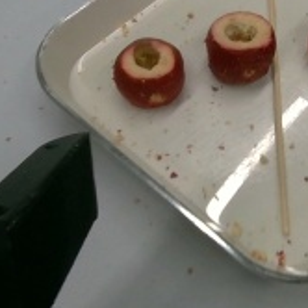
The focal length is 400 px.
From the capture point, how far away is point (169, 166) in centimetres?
15.8

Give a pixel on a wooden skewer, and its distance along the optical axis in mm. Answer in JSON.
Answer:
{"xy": [277, 112], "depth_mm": 165}

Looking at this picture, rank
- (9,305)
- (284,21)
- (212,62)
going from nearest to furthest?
(9,305) → (212,62) → (284,21)

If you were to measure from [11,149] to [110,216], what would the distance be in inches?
2.02

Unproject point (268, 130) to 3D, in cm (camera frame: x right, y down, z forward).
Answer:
(4.7, -0.9, 16.1)

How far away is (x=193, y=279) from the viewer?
0.14 m

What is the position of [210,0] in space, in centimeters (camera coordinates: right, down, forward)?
(2.9, -7.7, 19.8)

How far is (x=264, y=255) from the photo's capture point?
13.9 cm

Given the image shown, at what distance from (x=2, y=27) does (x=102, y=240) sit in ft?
0.40

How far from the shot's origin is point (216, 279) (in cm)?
14.1

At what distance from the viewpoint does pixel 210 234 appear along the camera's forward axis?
0.13 m

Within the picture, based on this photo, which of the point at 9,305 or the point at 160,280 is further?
the point at 160,280

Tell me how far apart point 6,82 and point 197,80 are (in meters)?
0.09

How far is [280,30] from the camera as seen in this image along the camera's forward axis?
0.18m

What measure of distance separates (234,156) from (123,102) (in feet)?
0.17

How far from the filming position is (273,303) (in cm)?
13.5

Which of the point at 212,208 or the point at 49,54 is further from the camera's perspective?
the point at 49,54

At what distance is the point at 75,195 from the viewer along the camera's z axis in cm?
9.0
